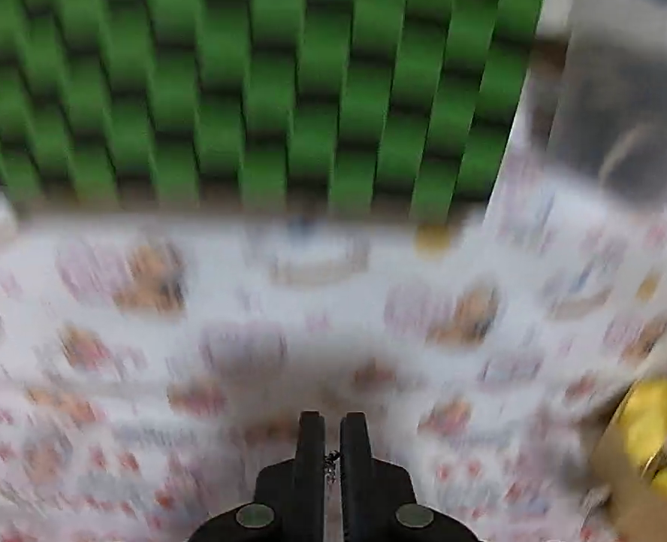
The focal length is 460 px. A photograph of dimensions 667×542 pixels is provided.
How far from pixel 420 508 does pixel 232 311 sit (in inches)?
5.34

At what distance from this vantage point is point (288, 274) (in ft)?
0.621

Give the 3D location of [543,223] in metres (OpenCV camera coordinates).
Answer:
(0.095, -0.023, 0.193)

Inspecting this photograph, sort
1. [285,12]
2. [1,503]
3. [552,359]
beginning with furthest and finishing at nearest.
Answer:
1. [552,359]
2. [1,503]
3. [285,12]

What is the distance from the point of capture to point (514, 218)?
0.190 meters

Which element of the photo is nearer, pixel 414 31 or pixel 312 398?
pixel 414 31

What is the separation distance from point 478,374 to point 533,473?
6.8 centimetres

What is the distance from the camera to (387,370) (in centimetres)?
22.8

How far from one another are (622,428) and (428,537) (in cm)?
20.4

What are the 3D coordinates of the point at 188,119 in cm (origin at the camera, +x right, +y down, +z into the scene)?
(-4.4, -4.7, 13.2)

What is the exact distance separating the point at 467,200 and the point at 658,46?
0.139 meters

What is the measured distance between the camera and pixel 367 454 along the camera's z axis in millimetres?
101

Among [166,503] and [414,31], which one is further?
[166,503]

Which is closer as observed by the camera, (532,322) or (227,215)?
(227,215)

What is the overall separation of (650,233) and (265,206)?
0.629ft

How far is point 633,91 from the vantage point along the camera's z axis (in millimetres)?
182

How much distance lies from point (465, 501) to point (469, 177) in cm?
15.9

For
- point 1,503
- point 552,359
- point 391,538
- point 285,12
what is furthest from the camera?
point 552,359

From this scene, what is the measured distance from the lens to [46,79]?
0.115 metres

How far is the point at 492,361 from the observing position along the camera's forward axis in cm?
23.4

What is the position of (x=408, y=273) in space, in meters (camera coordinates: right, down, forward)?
(0.032, 0.001, 0.196)

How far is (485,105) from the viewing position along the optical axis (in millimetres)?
140

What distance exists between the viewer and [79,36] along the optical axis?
0.110 m
